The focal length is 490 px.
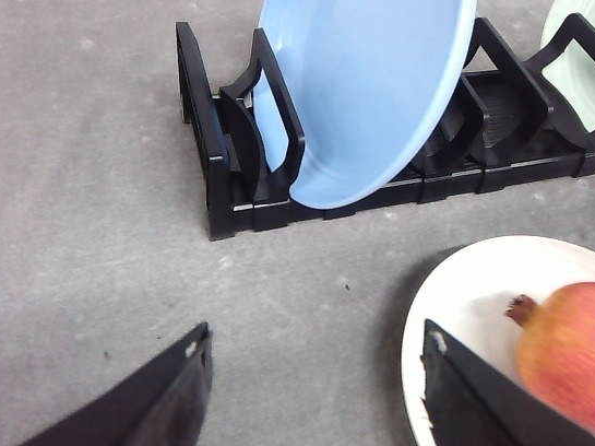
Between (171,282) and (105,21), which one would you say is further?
(105,21)

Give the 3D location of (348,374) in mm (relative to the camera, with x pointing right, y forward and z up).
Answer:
(30, 293, -89)

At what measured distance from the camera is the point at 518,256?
1.094 feet

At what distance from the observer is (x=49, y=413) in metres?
0.262

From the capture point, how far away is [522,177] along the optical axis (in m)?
0.386

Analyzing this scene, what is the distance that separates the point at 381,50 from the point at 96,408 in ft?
0.870

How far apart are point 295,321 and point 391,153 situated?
0.390ft

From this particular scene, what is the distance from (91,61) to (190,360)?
14.83 inches

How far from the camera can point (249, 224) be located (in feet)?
1.104

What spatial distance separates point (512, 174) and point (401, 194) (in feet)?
0.310

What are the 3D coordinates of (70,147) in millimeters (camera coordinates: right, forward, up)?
(-161, 360, 54)

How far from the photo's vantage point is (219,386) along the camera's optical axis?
0.280 m

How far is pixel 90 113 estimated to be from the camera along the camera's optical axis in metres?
0.381

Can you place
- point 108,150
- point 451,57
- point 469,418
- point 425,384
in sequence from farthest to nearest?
point 108,150 > point 451,57 > point 425,384 > point 469,418

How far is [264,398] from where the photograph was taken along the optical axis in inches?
11.00

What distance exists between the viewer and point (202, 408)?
0.370ft

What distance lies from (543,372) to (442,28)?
7.19 inches

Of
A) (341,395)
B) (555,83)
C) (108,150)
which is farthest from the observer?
(555,83)

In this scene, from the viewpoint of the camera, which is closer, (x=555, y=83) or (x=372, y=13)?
(x=372, y=13)

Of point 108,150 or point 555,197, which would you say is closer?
point 108,150

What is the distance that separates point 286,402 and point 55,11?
386mm

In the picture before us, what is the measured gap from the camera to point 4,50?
1.334ft

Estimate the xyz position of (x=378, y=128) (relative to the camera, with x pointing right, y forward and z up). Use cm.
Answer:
(4.8, 29.0, 5.6)
